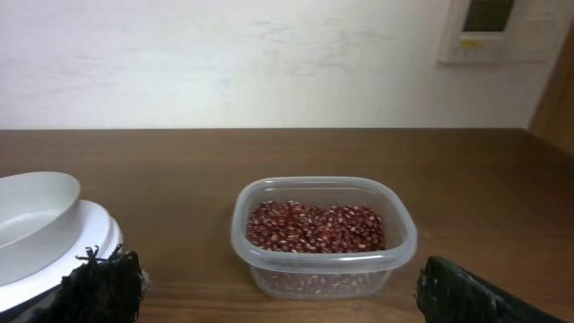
hmm, the bowl located at 55,231... left of my hand or right?
left
Along the gripper's forward direction, how far do the fingertips have left to the bowl located at 55,231? Give it in mm. Just the number.
125
